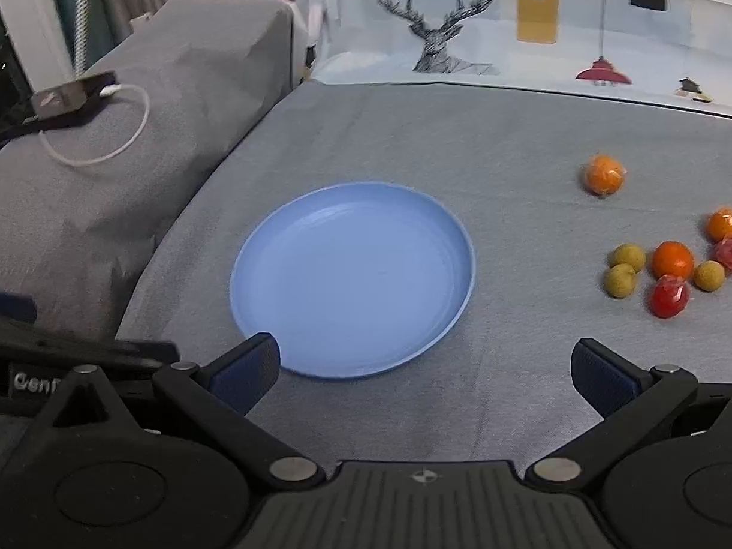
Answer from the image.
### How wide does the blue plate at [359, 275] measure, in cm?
19.7 cm

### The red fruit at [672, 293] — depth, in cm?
31.2 cm

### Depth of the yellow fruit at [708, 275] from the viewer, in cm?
32.6 cm

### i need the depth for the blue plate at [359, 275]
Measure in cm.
36.7 cm

